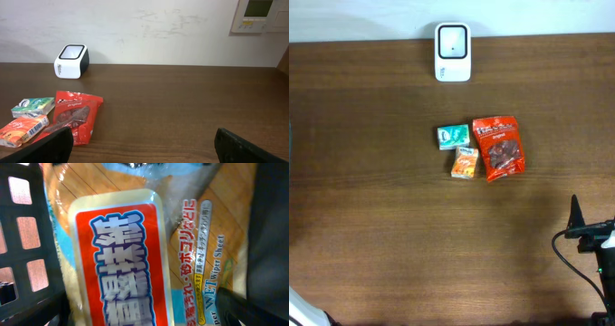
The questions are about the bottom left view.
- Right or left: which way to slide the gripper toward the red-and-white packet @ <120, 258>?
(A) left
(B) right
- (A) left
